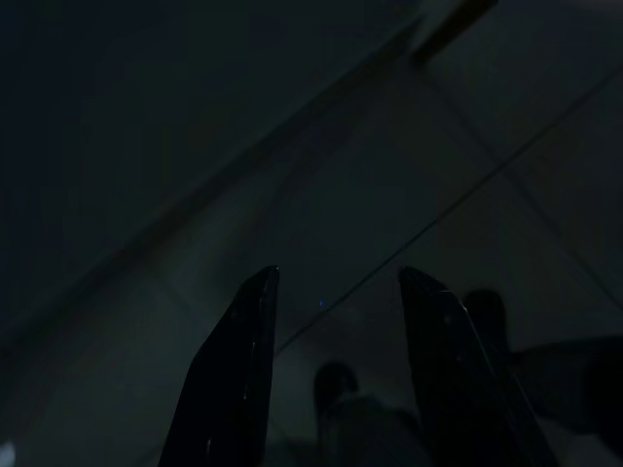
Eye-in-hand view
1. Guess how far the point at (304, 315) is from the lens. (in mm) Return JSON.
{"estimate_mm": 654}
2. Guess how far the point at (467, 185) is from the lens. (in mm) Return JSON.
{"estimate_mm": 710}
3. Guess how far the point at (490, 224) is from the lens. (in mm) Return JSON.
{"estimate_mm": 700}
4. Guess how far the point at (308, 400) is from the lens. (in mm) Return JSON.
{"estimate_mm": 635}
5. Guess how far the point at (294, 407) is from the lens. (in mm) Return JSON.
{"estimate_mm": 631}
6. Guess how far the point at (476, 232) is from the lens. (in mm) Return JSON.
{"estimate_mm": 697}
